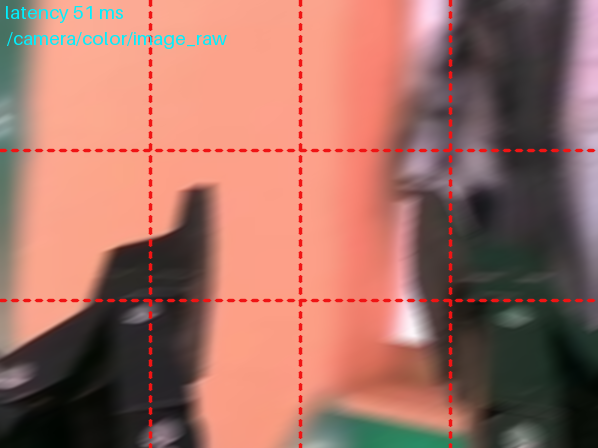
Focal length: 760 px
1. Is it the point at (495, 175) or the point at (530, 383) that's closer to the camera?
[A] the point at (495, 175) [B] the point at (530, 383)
B
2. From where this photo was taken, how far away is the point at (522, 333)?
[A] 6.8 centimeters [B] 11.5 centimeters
B
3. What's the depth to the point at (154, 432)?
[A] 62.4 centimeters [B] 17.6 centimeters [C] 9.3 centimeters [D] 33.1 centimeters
C
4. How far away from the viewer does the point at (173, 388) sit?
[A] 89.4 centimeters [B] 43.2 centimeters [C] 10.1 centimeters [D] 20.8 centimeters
C
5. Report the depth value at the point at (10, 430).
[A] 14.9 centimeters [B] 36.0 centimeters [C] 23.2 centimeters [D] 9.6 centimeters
D
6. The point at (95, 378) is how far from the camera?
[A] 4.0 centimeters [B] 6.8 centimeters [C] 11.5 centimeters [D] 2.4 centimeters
C
